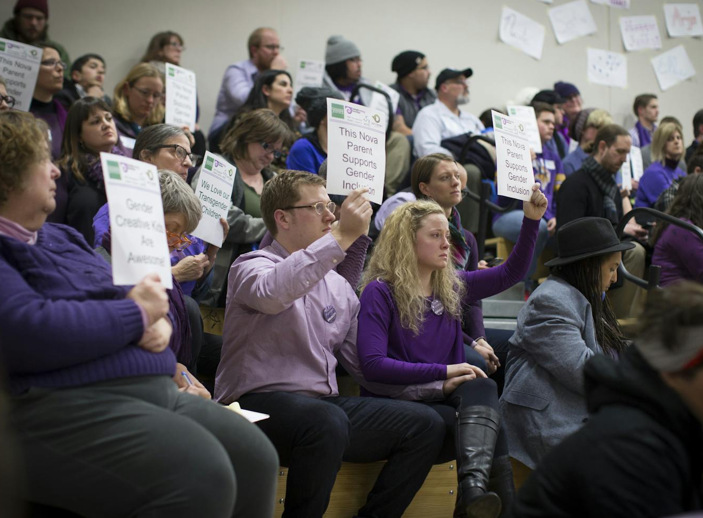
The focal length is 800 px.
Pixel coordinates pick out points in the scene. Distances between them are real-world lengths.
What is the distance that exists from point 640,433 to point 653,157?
5566 millimetres

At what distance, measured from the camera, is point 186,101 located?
467 centimetres

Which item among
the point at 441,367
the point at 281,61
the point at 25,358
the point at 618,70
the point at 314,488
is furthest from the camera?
the point at 618,70

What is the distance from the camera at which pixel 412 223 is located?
3.25 meters

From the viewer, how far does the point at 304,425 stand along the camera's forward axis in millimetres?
2466

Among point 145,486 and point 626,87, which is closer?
point 145,486

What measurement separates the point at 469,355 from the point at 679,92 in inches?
269

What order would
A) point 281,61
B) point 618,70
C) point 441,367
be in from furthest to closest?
1. point 618,70
2. point 281,61
3. point 441,367

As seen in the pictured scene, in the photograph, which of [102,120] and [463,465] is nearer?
[463,465]

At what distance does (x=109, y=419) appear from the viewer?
1734 millimetres

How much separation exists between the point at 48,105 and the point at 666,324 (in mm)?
4116

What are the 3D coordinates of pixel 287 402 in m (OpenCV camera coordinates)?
(-0.20, 0.45, 2.53)

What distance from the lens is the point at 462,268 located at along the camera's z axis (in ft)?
12.4

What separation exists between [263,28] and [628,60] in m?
4.38

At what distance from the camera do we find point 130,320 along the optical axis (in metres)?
1.82

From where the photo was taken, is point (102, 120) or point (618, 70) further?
point (618, 70)

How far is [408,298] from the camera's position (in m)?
3.08

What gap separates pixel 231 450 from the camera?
1960 mm

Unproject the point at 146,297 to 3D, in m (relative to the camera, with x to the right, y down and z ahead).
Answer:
(-0.48, 0.09, 1.89)

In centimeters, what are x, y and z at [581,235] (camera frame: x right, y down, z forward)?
(88, -9, 309)

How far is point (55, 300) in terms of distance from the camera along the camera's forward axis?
1823 mm

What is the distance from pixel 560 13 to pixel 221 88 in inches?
159

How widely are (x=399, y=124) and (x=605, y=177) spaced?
1699 mm
